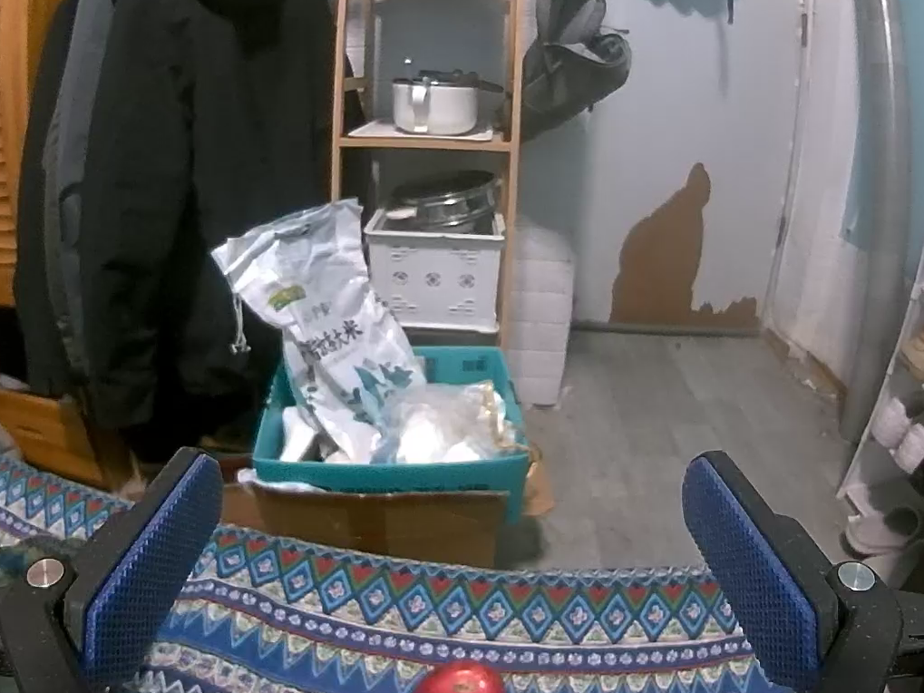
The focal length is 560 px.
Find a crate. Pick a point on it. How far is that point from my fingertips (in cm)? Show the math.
Where the fingertips would meet: pixel (458, 453), depth ≈ 12.9 cm
Crate: pixel (434, 279), depth ≈ 90.5 cm
Forward = object depth − fingertip depth = 90.5 − 12.9 = 77.6 cm
Right of the fingertips ≈ -3.2 cm
Down from the fingertips ≈ -6.8 cm
Total distance = √(forward² + right² + down²) = √(77.6² + (-3.2)² + (-6.8)²) = 78.0 cm
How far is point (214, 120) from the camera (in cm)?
71.2
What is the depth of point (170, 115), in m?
0.675
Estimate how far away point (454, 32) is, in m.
1.070
